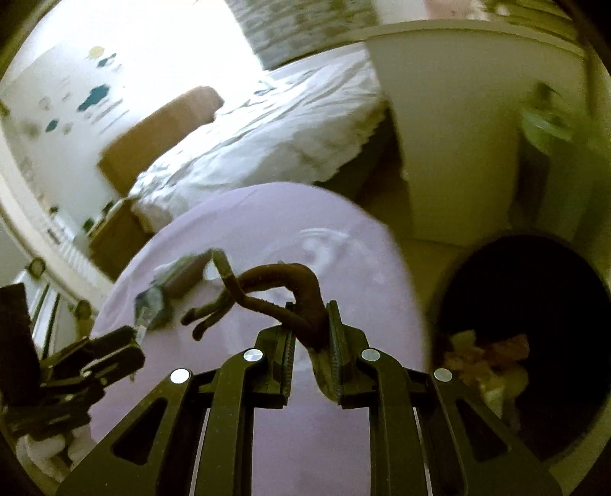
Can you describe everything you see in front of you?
My gripper is holding a dark brown, branching object over a rounded, pale purple surface, with a greyish item lying further back on it. Behind that are a bed with white bedding and a pale cabinet or partition, and the wall on the left has coloured decorations. A dark round bin with some crumpled contents is on the right, and another black gripper is visible on the left.
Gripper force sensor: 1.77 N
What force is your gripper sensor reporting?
My gripper force sensor is reporting 1.77 N.
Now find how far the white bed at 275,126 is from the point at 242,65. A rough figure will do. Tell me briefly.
The distance is about 185 cm.
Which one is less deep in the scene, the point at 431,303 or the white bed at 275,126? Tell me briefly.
The point at 431,303.
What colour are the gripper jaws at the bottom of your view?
The gripper jaws are black.
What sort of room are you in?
I'm in what looks like a bedroom, as there is a bed in the background.
